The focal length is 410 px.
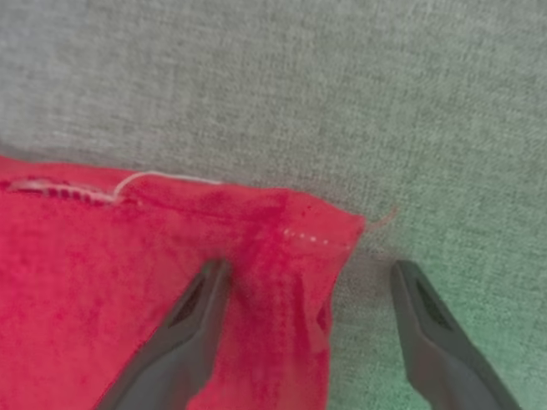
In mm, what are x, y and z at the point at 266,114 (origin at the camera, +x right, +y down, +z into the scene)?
(-2, -22, 103)

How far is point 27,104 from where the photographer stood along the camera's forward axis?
0.106 metres

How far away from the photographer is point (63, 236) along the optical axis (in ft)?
0.347

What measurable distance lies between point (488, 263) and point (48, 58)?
12.4cm

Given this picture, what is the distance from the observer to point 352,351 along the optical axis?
109 mm

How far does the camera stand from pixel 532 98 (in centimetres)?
10.0

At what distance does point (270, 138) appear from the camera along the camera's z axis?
0.338 ft

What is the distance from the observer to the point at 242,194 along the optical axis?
0.103 meters

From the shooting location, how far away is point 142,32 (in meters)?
0.102

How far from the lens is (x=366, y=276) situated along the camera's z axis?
10.6 centimetres

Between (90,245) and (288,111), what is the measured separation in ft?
0.195

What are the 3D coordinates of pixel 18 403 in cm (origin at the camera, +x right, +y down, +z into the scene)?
(-6.5, 5.1, 10.8)

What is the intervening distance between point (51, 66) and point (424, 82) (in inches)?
3.67

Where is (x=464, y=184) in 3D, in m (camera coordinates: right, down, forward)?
(0.049, -0.005, 0.102)

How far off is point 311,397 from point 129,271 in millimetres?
57

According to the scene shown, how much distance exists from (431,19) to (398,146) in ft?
0.108

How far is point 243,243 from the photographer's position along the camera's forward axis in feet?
0.338

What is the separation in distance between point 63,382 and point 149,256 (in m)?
0.040
